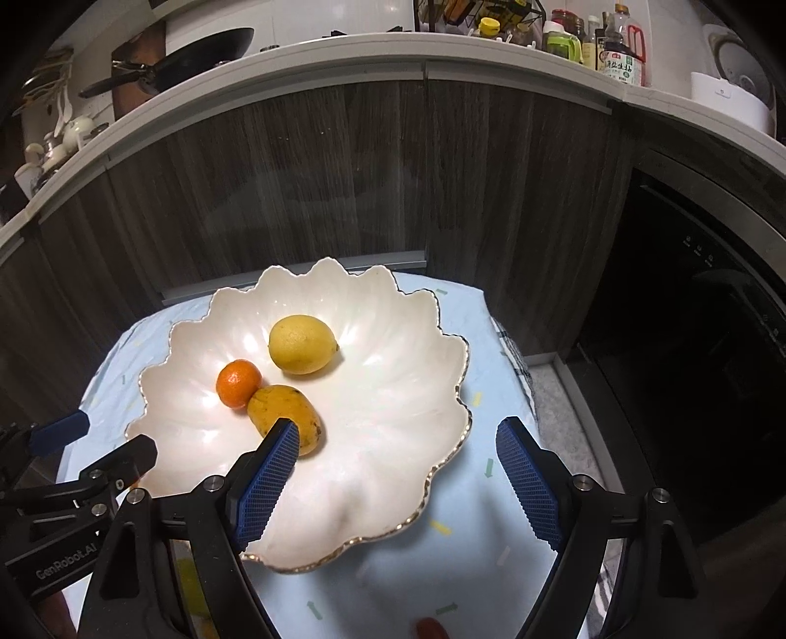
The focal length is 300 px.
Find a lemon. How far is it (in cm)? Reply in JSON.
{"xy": [301, 344], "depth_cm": 24.8}
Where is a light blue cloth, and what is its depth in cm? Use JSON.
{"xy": [470, 564], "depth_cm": 16.0}
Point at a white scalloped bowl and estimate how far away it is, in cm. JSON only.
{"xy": [394, 416], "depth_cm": 24.4}
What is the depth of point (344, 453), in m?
0.225
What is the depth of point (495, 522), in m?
0.179
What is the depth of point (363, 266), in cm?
54.0
